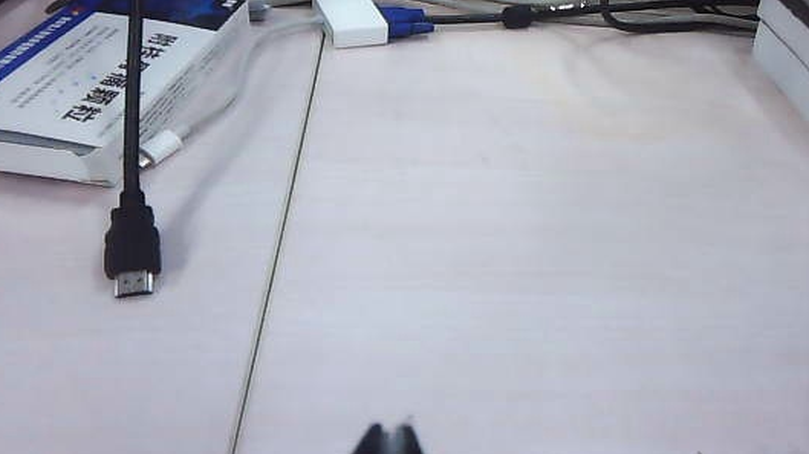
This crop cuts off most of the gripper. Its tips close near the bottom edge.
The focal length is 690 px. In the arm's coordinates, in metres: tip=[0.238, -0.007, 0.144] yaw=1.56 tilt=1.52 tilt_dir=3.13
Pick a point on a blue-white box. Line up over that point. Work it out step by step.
Blue-white box: at (95, 86)
Where the gripper would land: below the image
Gap right in the image: about -0.171 m
Gap up in the image: about 0.261 m
Image right, in the arm's axes = (cos(yaw), sin(yaw)) = (cos(1.56), sin(1.56)) = (0.011, 1.000)
Image up, in the arm's axes = (-sin(yaw), cos(yaw)) = (-1.000, 0.011)
Move = gap right * image right + gap up * image up = -0.171 * (0.011, 1.000) + 0.261 * (-1.000, 0.011) = (-0.263, -0.168) m
Target = tip + move = (0.238, -0.007) + (-0.263, -0.168) = (-0.025, -0.175) m
Length of the move = sqrt((-0.263)^2 + (-0.168)^2) = 0.312 m
Lined up before moving (within 0.02 m)? 0.312 >= 0.02, so no
